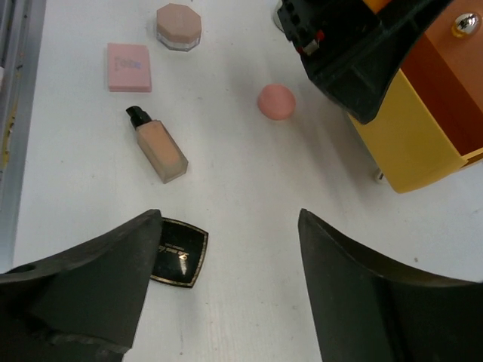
Question: Can you estimate how wide the pink rectangular compact at (x=129, y=67) actually is?
(A) 3.6 centimetres
(B) 5.4 centimetres
Answer: B

Question: How wide is the tan black-capped bottle at (x=157, y=146) where the fingers would close on it?
(A) 6.5 centimetres
(B) 3.6 centimetres
Answer: B

Question: Identify the one closer to the camera: the pink octagonal compact at (x=179, y=25) or the tan black-capped bottle at (x=157, y=146).
(A) the pink octagonal compact
(B) the tan black-capped bottle
Answer: B

Question: Can you see whether the pink rectangular compact at (x=129, y=67) or the black square compact at (x=180, y=252) is farther from the camera?
(A) the black square compact
(B) the pink rectangular compact
Answer: B

